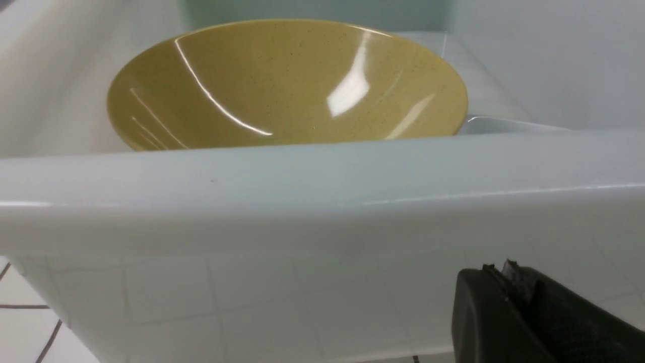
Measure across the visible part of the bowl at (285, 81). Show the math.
True size ≈ 22.0 cm
Edges: (109, 89), (458, 75)
Apparent size = sqrt((458 - 109)^2 + (89 - 75)^2) = 349 px
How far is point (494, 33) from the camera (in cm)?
49.7
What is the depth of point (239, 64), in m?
0.37
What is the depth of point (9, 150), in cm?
17.9
